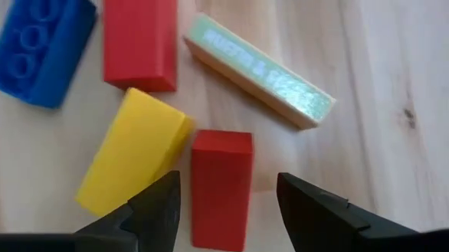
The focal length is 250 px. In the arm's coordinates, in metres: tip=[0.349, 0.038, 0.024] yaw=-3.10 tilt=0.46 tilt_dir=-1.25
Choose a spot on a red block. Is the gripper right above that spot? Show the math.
Red block: pixel (221, 188)
Spot straight below the gripper: (232, 180)
Offset right in the image ~ -0.005 m
Offset up in the image ~ -0.005 m
Image right, in the arm's axes = (cos(yaw), sin(yaw)) = (cos(-3.10), sin(-3.10)) = (-0.999, -0.042)
Image up, in the arm's axes = (-sin(yaw), cos(yaw)) = (0.042, -0.999)
Move = offset right * image right + offset up * image up = -0.005 * (-0.999, -0.042) + (-0.005) * (0.042, -0.999) = (0.005, 0.005) m
Goal = tip + move = (0.349, 0.038) + (0.005, 0.005) = (0.354, 0.043) m
Length of the move = sqrt(0.005**2 + 0.005**2) = 0.007 m
Lined up (within 0.02 m)? 0.007 < 0.02, so yes
